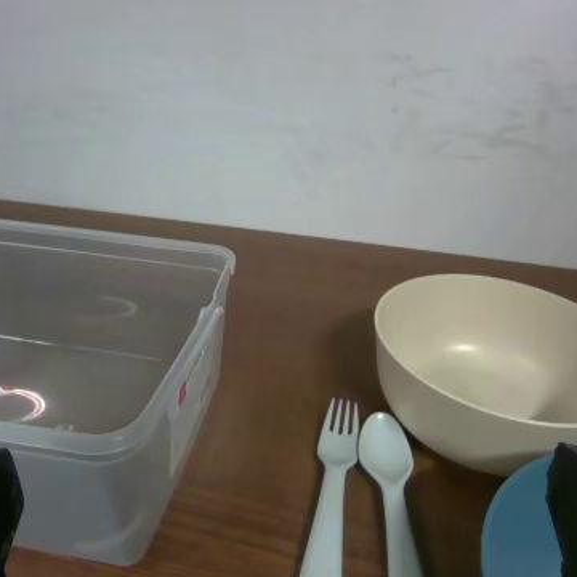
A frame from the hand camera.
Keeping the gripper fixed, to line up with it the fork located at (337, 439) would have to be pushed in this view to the left.
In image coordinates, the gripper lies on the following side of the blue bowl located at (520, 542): left.
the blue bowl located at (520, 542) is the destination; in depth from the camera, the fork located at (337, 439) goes closer
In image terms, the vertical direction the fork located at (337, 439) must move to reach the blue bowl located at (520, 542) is down.
